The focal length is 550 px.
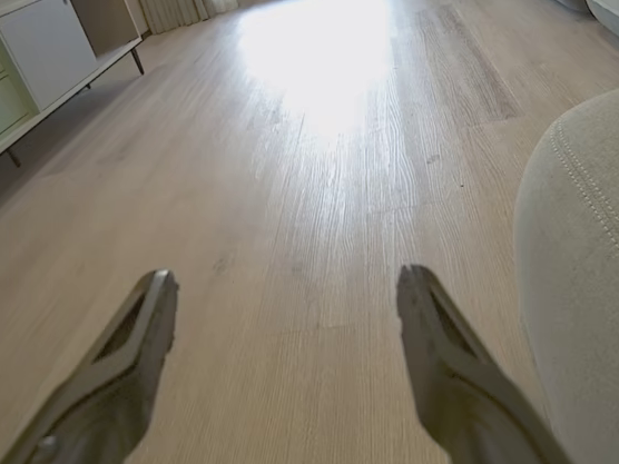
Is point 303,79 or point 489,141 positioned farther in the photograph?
point 303,79

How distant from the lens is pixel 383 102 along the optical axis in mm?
1486

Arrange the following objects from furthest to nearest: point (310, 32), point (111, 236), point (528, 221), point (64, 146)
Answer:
1. point (310, 32)
2. point (64, 146)
3. point (111, 236)
4. point (528, 221)

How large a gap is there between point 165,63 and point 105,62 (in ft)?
1.433

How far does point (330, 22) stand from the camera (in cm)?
241.6

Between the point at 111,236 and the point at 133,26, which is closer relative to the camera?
the point at 111,236

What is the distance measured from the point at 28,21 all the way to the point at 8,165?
53.6 centimetres

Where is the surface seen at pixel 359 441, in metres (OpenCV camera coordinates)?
(0.056, 0.241, 0.661)

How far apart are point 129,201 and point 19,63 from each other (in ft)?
2.313

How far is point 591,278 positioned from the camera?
378 mm

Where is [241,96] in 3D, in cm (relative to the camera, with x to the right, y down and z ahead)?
(-23.7, -46.9, 188.6)

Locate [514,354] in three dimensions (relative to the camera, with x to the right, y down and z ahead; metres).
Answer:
(0.250, 0.149, 0.700)

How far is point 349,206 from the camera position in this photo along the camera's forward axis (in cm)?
109.7

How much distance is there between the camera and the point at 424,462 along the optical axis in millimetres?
620

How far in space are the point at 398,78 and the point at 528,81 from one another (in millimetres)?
380

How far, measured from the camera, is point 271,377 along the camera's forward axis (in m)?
0.776

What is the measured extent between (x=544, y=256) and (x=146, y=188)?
1.160m

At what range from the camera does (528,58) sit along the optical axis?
147.5 centimetres

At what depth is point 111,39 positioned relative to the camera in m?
2.304

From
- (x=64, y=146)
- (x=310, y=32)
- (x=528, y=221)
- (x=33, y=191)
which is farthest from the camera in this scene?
(x=310, y=32)

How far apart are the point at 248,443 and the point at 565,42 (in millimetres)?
1354

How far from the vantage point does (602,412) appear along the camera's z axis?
0.359 m

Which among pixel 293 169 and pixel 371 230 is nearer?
pixel 371 230
